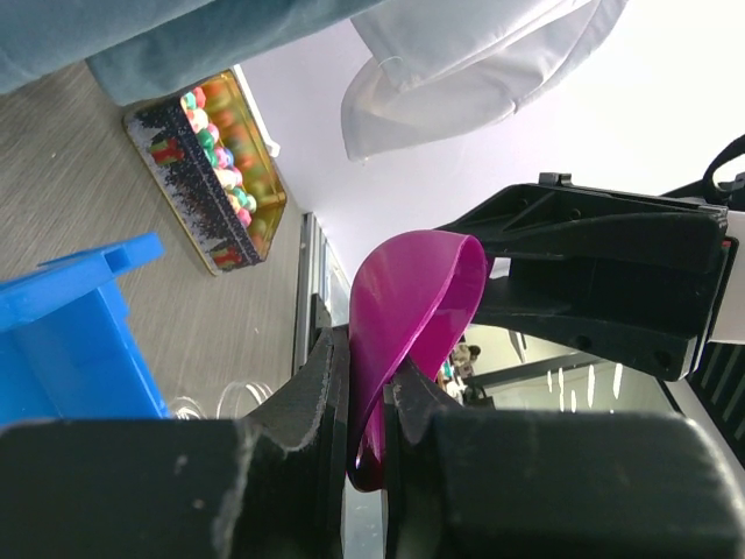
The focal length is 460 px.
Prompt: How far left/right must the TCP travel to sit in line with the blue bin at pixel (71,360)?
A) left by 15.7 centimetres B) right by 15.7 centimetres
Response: A)

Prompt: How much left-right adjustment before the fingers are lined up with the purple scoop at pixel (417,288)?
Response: right by 1.5 centimetres

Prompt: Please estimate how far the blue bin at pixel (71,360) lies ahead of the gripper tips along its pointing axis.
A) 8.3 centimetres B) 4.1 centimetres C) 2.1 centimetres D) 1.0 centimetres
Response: B)

